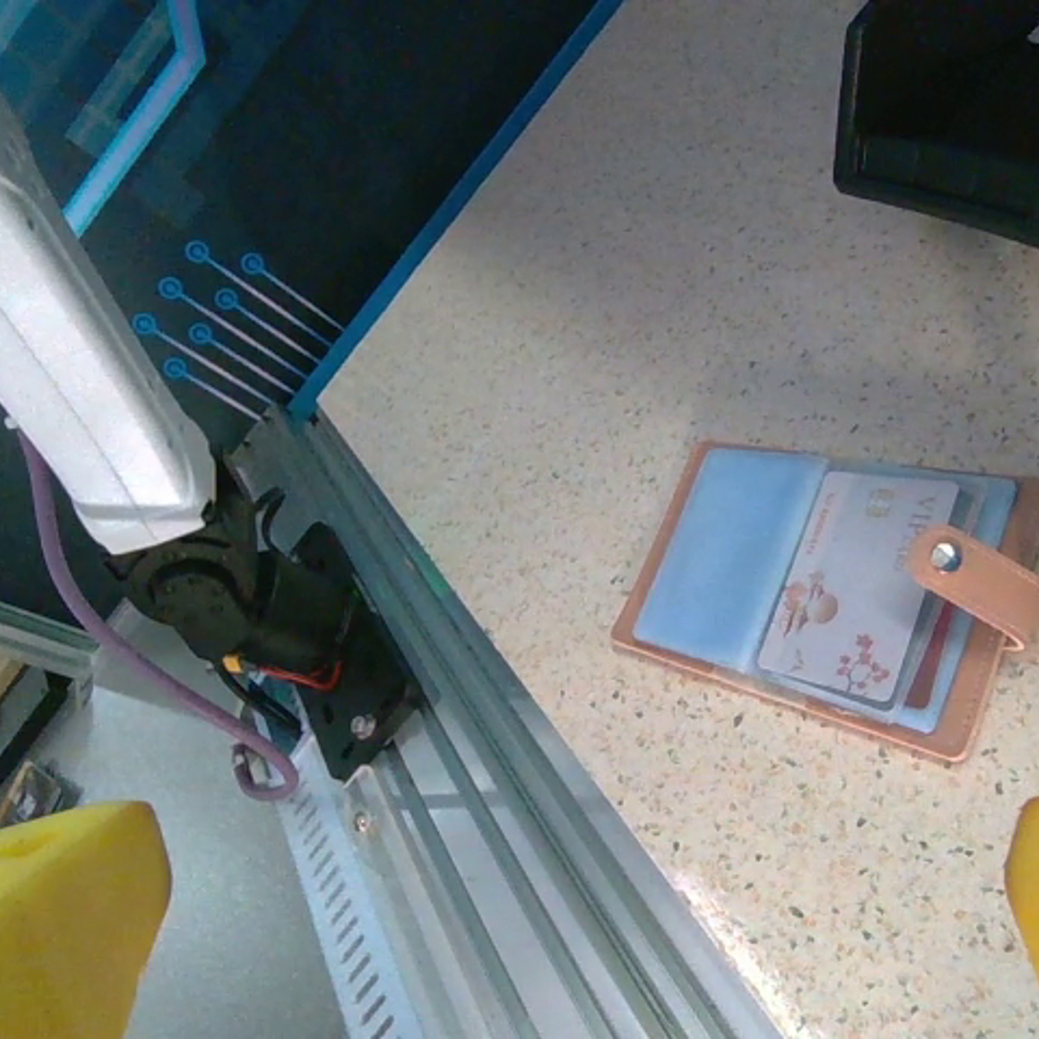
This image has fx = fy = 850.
Operator: If you kept only the pixel columns with index above width / 2, would the card holder at (702, 600) still be visible? Answer in JSON.
Robot: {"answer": "yes"}
Operator: Laying a cloth over one half of the frame, right or left, which half leaves the whitish VIP card at (840, 628) covered? Answer in JSON.
Robot: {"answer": "right"}
Operator: To bring the card holder at (702, 600) to the middle of the view, should the image content be dragged right or left? Answer in JSON.
Robot: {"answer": "left"}
